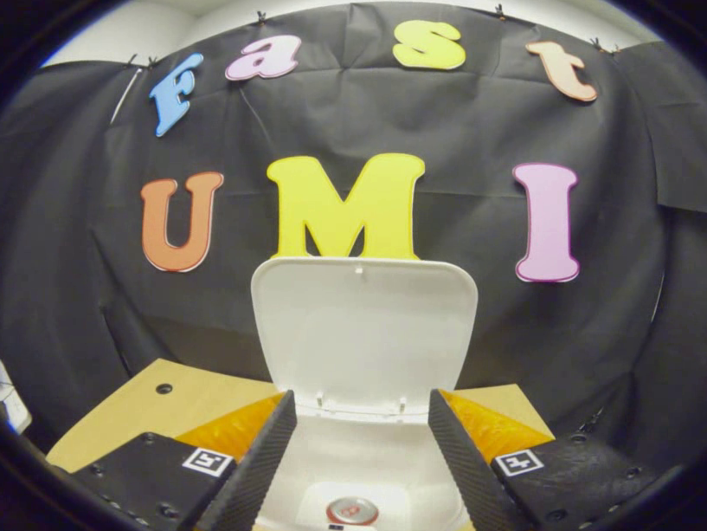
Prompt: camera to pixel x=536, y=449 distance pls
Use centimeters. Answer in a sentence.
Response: In this image, the depth of pixel x=536, y=449 is roughly 5.8 cm.

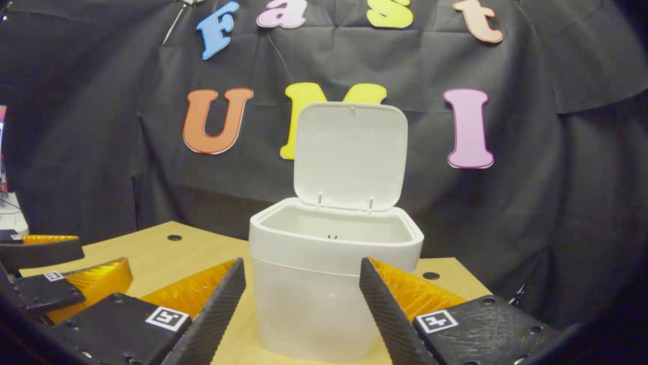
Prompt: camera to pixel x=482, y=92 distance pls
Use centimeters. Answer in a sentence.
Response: In this image, the depth of pixel x=482, y=92 is roughly 63.8 cm.

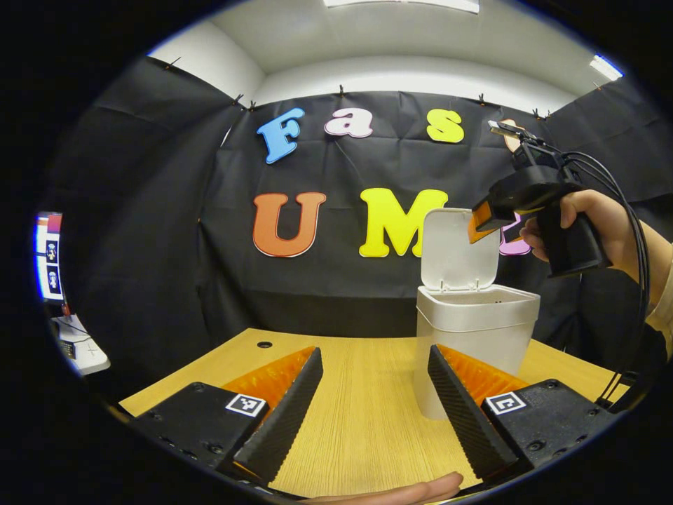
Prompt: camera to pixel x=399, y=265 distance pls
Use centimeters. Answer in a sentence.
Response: In this image, the depth of pixel x=399, y=265 is roughly 76.7 cm.

